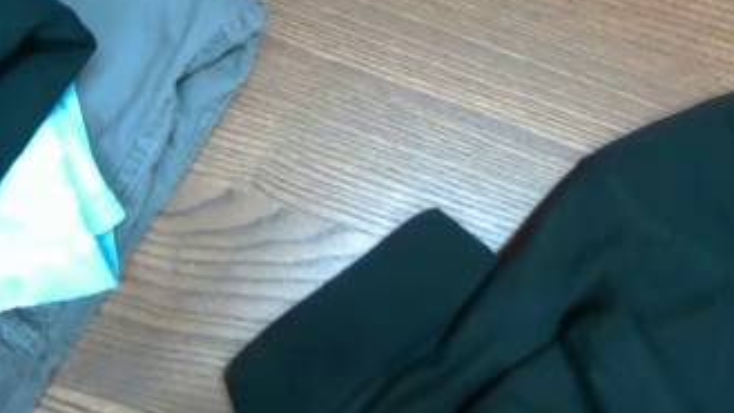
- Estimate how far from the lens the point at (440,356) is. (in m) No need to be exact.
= 0.39
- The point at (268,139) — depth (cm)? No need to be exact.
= 41
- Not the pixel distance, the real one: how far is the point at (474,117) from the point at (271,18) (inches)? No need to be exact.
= 5
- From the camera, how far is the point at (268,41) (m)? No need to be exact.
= 0.42
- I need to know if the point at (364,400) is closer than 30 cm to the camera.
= no
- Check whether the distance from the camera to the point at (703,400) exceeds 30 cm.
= yes
